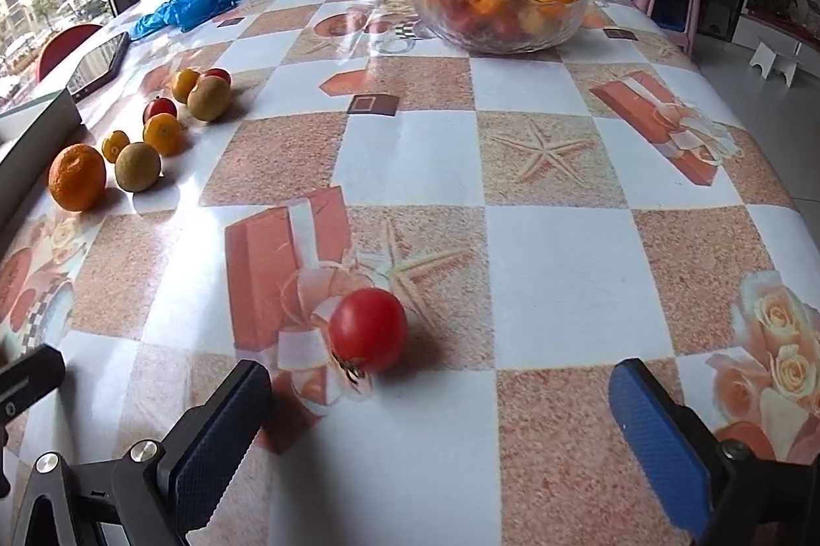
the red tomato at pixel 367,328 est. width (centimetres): 2.2
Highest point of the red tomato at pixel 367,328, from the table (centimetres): 2.0
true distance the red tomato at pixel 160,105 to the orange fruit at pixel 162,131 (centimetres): 3.0
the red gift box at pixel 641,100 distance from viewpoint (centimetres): 20.4
